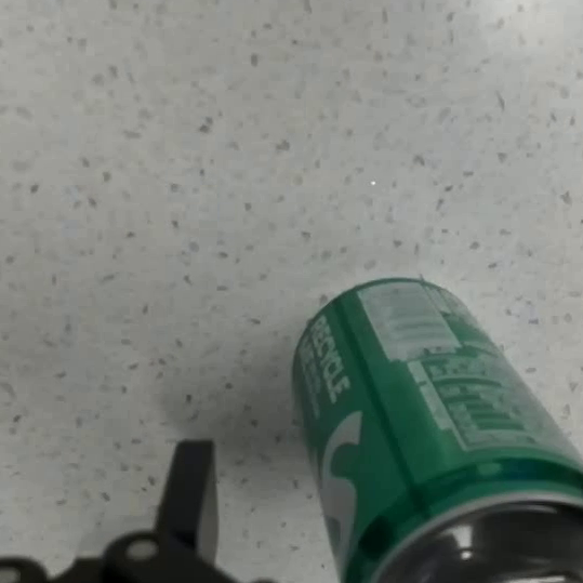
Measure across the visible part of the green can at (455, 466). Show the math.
True size ≈ 5.3 cm
Opposite edges: (320, 499), (567, 439)
Apparent size = √((567 - 320)² + (499 - 439)²) = 254 px
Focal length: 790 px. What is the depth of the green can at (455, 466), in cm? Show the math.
Depth = focal length × true size / apparent size = 790 × 5.3 / 254 = 16.5 cm
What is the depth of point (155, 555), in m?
0.114
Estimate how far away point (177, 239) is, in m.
0.218
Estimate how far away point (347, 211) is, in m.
0.219
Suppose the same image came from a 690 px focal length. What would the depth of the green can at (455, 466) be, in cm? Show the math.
Depth = focal length × true size / apparent size = 690 × 5.3 / 254 = 14.4 cm
